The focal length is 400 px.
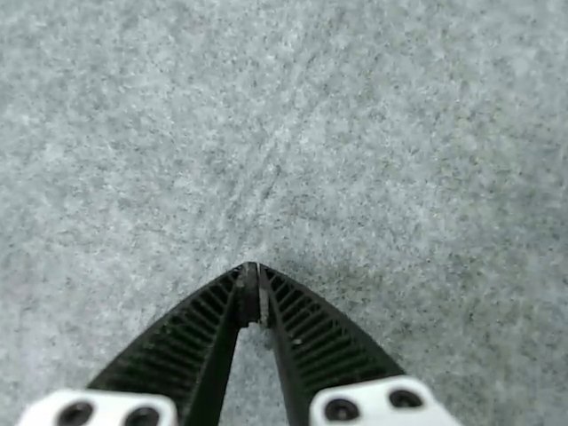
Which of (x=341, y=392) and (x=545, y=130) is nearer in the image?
(x=341, y=392)

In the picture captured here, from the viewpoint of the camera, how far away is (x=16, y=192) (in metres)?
0.139

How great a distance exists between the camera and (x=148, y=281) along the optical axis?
13.3 centimetres

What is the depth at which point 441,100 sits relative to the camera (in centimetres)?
13.0

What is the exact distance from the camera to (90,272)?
135 mm

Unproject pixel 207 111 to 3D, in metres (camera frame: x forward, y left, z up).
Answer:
(0.136, 0.022, 0.032)

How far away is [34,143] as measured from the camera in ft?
0.458

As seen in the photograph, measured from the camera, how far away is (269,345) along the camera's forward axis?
129 mm

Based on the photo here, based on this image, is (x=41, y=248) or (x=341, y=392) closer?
(x=341, y=392)

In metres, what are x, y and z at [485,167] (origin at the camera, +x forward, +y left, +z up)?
(0.128, -0.067, 0.013)

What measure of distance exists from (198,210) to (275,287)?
0.125ft

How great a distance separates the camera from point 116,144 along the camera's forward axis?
5.41 inches

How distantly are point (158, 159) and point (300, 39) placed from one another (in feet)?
0.204

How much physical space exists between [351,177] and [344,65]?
37 mm

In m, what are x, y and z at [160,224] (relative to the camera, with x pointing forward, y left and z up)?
(0.134, 0.038, -0.006)

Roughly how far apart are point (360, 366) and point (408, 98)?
0.087 metres

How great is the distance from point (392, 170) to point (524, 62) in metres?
0.054

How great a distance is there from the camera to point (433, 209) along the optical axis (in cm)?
12.8

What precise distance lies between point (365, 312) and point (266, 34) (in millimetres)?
97

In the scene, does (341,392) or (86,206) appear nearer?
(341,392)

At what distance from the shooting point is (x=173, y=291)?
5.20 inches
